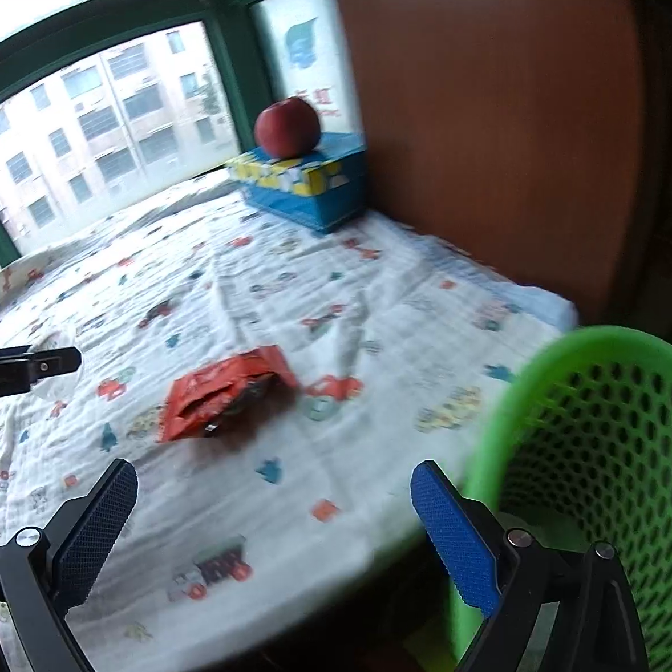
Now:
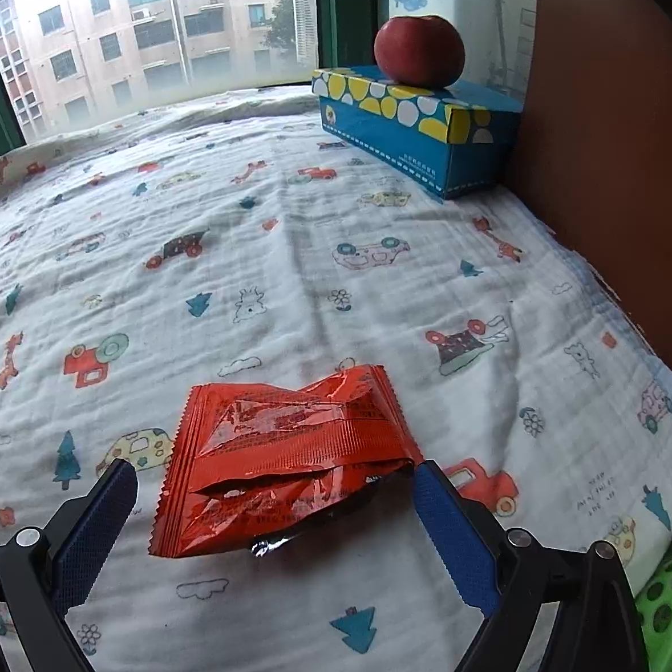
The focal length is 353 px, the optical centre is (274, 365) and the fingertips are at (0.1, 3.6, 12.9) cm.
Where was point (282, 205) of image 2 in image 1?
[215, 271]
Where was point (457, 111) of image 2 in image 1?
[312, 172]
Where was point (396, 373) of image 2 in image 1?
[284, 346]
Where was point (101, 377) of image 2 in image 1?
[122, 392]
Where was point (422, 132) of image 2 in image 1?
[296, 193]
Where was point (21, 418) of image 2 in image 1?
[74, 427]
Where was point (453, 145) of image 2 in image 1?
[317, 196]
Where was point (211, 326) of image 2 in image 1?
[181, 350]
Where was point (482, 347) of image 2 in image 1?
[336, 317]
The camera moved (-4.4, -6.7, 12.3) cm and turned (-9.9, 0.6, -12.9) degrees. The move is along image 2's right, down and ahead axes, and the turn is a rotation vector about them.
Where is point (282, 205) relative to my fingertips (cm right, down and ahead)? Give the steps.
Same point in image 1: (215, 271)
Lens distortion: small
With the camera's turn undone = (215, 271) rotated by (9.9, -0.6, 12.9) degrees = (238, 190)
Shift in x = 238 − 282 = -44 px
Pixels from centre = 238 − 274 = -36 px
Depth = (focal length × move right − pixels from centre × move ahead) ÷ shift = (353 × (-4.4) − (-36) × 12.3) ÷ (-44) = (-1553.2 − (-442.8)) ÷ (-44) = -1110.4 ÷ (-44) = 25.2 cm
Right of the camera ≈ 0.6 cm
Down from the camera ≈ -12.3 cm
From the fingertips = (right, down, depth) − fingertips = (0.6, -12.3, 25.2) − (0.1, 3.6, 12.9) = (0.5, -15.9, 12.3) cm
Is that point where the fingertips would close? no
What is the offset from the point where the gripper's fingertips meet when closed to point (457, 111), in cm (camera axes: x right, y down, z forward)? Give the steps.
Same point in image 1: (312, 172)
Lens distortion: too large to triangulate
Estimated depth ≈ 18.1 cm
Right of the camera ≈ 13.4 cm
Down from the camera ≈ -18.6 cm
From the fingertips = (right, down, depth) − fingertips = (13.4, -18.6, 18.1) − (0.1, 3.6, 12.9) = (13.3, -22.2, 5.2) cm
Is that point where the fingertips would close? no
